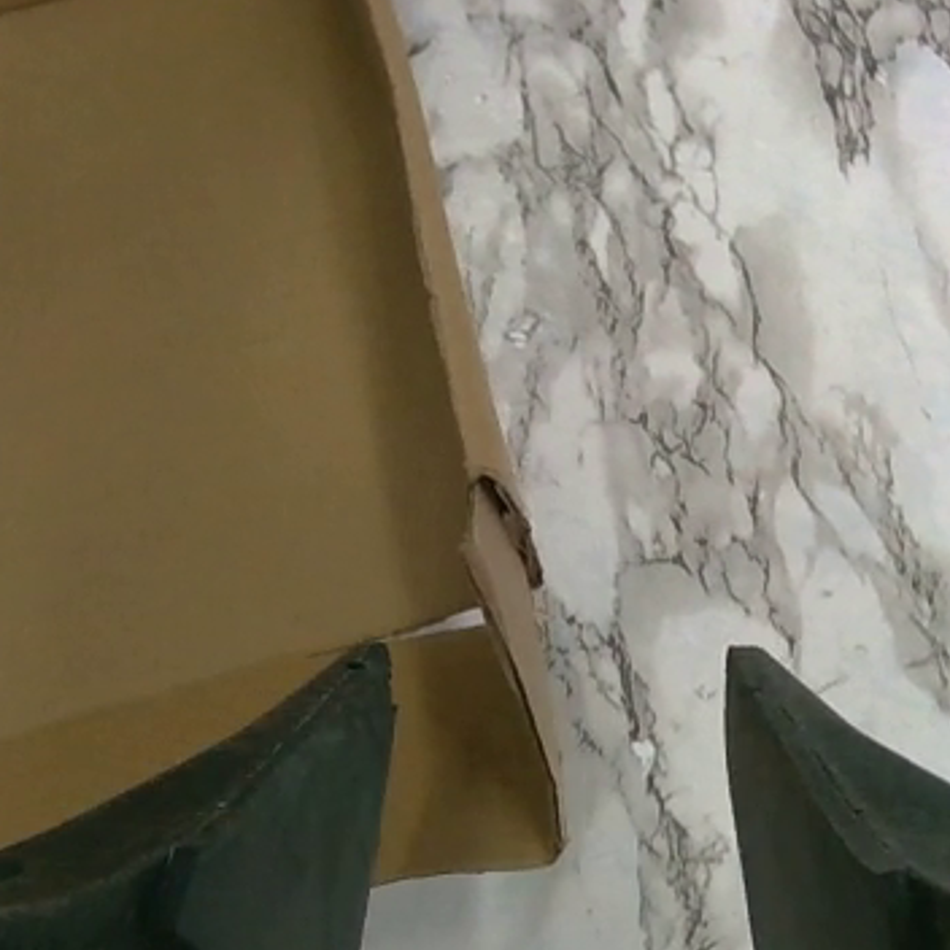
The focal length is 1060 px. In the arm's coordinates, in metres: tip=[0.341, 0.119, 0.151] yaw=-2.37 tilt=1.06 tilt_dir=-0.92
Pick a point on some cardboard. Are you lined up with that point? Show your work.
Cardboard: at (114, 433)
Where the gripper would land, going straight down: (513, 687)
Offset right in the picture: about -0.083 m
Offset up in the picture: about 0.058 m
Picture right, in the arm's axes = (cos(yaw), sin(yaw)) = (cos(-2.37), sin(-2.37)) = (-0.717, -0.697)
Picture up, in the arm's axes = (-sin(yaw), cos(yaw)) = (0.697, -0.717)
Move = offset right * picture right + offset up * picture up = -0.083 * (-0.717, -0.697) + 0.058 * (0.697, -0.717) = (0.100, 0.016) m
Target = tip + move = (0.341, 0.119) + (0.100, 0.016) = (0.441, 0.135) m
Length of the move = sqrt(0.100^2 + 0.016^2) = 0.101 m
Lined up (within 0.02 m)? 0.101 >= 0.02, so no
